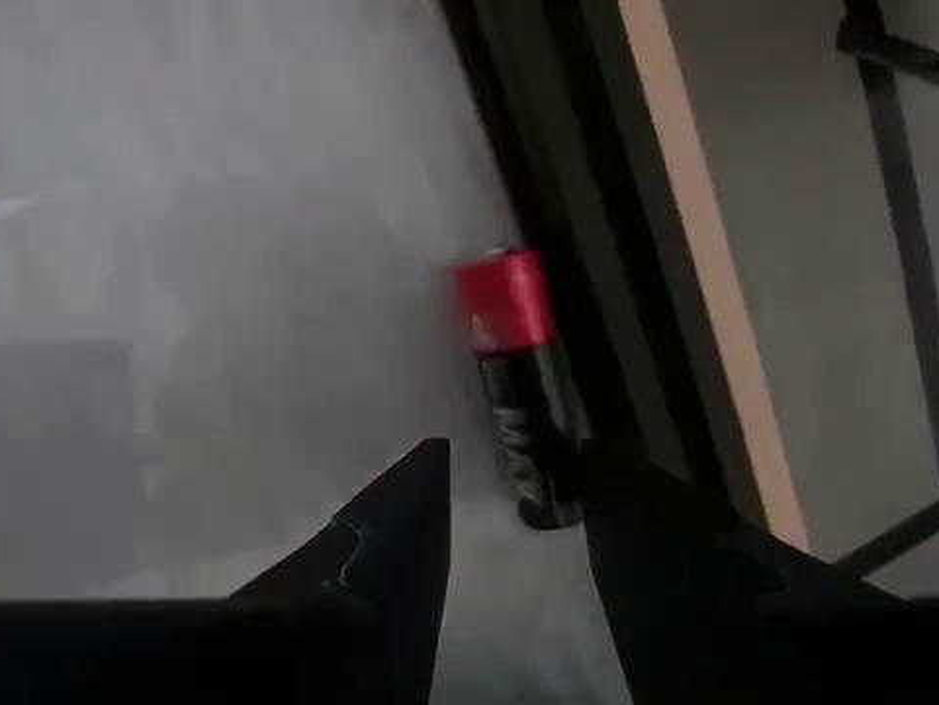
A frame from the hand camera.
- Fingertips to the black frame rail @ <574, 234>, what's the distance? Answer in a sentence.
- Measured from the fingertips, the black frame rail @ <574, 234> is 41 millimeters away.
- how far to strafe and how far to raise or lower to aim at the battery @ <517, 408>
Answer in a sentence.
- The planar move that aligns the end effector with the battery @ <517, 408> is 1 millimeter right and 7 millimeters up.
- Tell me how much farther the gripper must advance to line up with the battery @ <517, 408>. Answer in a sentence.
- To be level with the battery @ <517, 408>, the gripper must still advance 7 millimeters.
